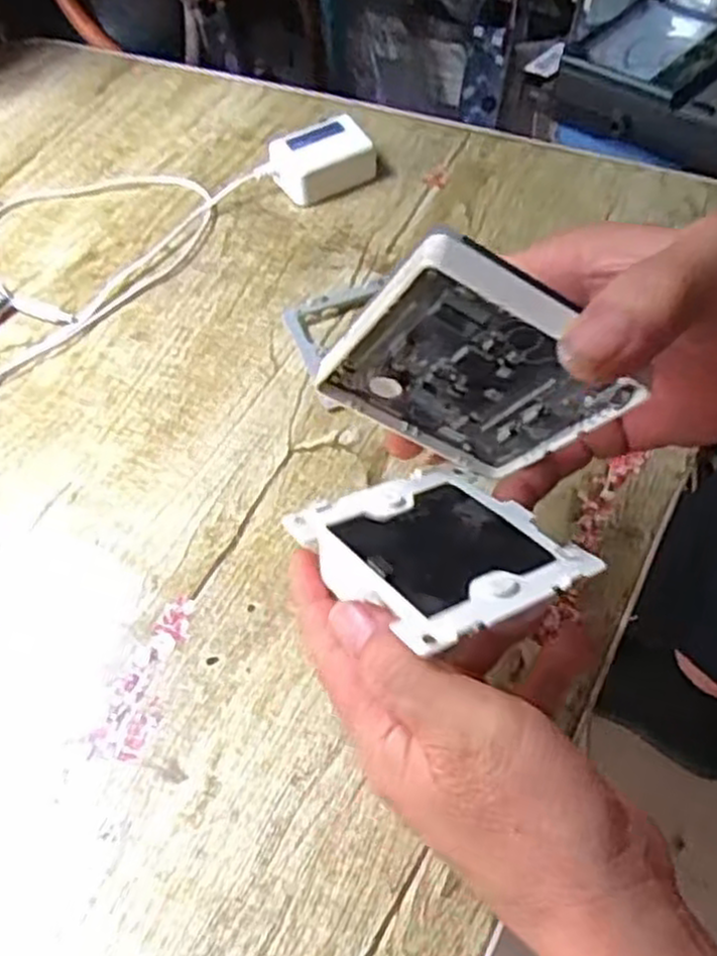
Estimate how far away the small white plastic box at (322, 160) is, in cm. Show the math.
Endpoints: (273, 181), (372, 141)
True span ≈ 7.3 cm
Apparent span = sqrt((372 - 273)^2 + (181 - 141)^2) = 107 px
Focal length ≈ 780 px
Distance = focal length * true span / apparent span = 780 * 7.3 / 107 = 53.2 cm
